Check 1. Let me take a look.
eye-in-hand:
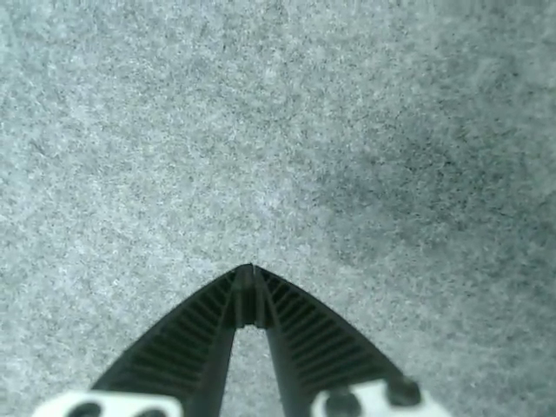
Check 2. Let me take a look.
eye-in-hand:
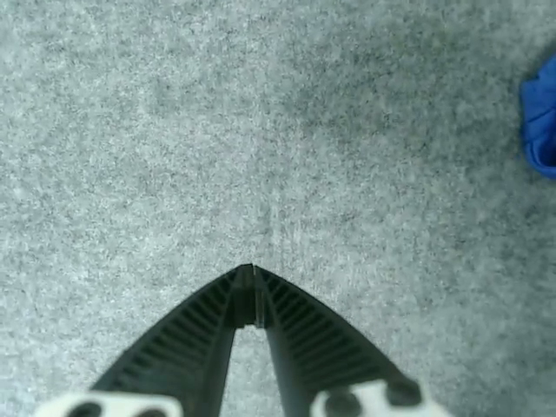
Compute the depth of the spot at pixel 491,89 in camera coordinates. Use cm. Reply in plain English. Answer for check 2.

The camera is 19.0 cm from the spot at pixel 491,89.

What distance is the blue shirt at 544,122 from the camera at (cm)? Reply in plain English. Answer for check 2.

Roughly 18.4 cm from the viewpoint.

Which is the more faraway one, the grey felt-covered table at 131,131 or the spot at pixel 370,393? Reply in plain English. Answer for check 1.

The grey felt-covered table at 131,131, I'd say.

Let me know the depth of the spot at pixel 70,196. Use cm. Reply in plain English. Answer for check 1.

18.9 cm, roughly.

